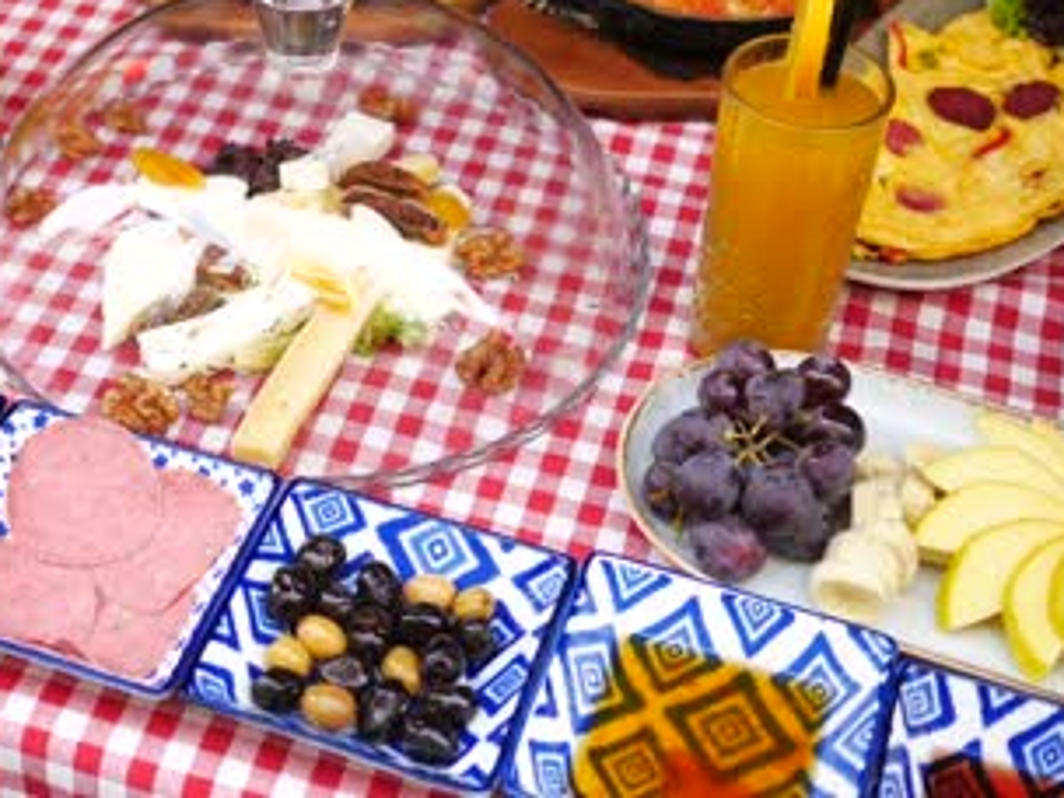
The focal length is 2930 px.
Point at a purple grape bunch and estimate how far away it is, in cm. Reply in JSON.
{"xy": [757, 460], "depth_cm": 116.8}
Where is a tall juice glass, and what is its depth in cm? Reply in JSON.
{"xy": [785, 197], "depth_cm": 122.0}
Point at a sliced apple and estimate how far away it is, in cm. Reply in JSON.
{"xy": [985, 516], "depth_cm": 114.7}
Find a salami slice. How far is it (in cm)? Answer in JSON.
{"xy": [15, 596], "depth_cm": 115.3}
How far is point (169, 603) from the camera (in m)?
1.149
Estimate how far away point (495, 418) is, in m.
1.265
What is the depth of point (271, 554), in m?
1.165
